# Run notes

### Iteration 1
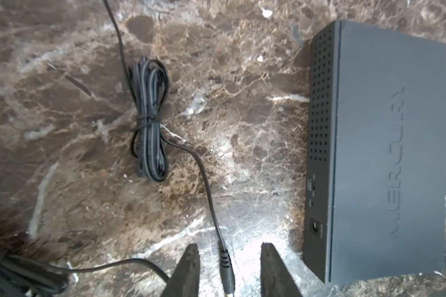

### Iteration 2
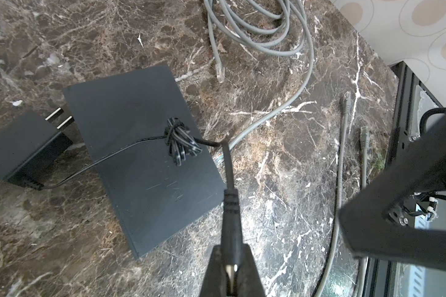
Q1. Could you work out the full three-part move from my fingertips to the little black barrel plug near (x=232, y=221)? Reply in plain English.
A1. Move the gripper 0.1 centimetres to the right, 2.3 centimetres up and 0.2 centimetres back.

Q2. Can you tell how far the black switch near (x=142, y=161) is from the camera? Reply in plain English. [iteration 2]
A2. Around 19.8 centimetres.

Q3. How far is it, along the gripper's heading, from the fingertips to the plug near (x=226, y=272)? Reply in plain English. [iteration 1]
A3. Roughly 2.2 centimetres.

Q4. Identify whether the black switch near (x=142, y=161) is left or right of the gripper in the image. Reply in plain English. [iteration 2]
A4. Left, judging by the image.

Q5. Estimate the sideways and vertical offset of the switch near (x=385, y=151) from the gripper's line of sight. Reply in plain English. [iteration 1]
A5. Jog 10.7 centimetres to the right and 1.7 centimetres up.

